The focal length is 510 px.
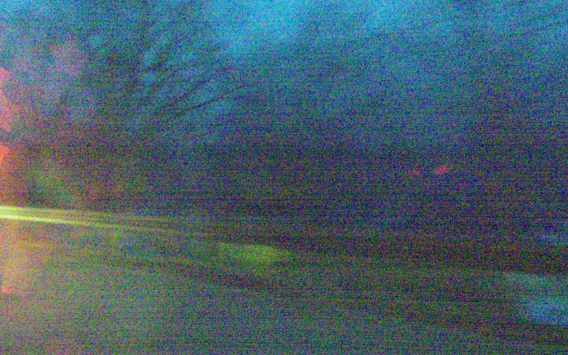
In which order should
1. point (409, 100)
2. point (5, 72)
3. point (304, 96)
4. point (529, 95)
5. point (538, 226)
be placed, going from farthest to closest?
1. point (538, 226)
2. point (5, 72)
3. point (304, 96)
4. point (409, 100)
5. point (529, 95)

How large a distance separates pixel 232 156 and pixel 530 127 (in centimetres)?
1127

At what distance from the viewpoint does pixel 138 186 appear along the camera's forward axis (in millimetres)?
28707

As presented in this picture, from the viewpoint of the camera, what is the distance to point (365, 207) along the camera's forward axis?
23.9m

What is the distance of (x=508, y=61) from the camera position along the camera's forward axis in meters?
19.3

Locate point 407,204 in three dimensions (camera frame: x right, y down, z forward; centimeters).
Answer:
(498, 109, 2164)

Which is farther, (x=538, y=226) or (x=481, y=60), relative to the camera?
(x=538, y=226)

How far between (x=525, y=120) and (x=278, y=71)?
10.4 meters

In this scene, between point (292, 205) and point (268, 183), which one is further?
point (268, 183)

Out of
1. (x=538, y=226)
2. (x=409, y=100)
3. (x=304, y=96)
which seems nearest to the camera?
(x=409, y=100)

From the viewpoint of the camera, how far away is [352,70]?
21885 millimetres

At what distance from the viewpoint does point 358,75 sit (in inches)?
958

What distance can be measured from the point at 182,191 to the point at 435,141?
62.4ft

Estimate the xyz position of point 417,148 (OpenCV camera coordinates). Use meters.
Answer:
(5.30, -1.13, 21.28)

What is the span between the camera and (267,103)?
76.3 feet

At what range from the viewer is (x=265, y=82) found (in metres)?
25.3

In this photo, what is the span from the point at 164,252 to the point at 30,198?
16.3 m

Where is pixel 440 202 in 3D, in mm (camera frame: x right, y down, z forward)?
(19196, 3014, 66062)

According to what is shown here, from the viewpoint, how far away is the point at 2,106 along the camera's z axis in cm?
3490

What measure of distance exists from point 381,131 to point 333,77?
366 cm

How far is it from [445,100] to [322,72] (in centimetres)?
534

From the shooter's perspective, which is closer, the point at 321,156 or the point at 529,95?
the point at 529,95

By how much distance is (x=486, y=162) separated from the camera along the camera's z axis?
19.8m
